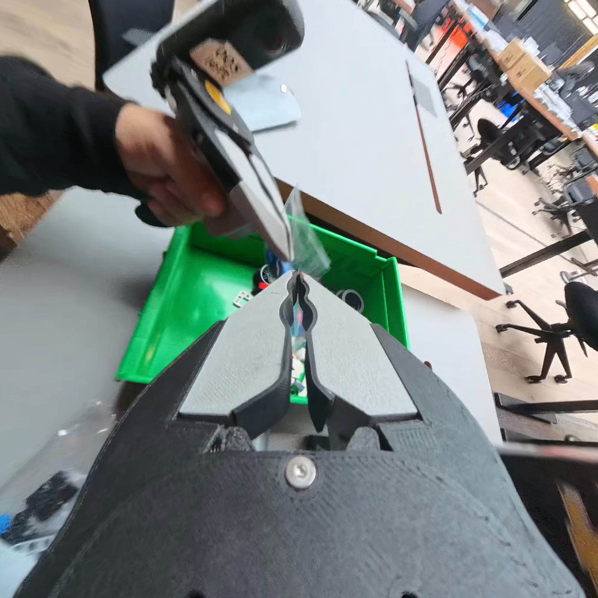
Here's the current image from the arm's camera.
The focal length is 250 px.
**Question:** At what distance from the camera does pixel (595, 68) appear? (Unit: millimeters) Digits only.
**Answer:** 4511

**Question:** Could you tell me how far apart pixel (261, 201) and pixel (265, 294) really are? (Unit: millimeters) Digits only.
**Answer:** 97

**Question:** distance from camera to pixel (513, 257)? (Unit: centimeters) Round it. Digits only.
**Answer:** 259

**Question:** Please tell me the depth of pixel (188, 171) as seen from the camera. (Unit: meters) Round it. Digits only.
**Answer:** 0.19

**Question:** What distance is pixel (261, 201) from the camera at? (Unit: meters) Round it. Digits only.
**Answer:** 0.18

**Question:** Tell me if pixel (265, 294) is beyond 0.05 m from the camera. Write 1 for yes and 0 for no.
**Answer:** 1

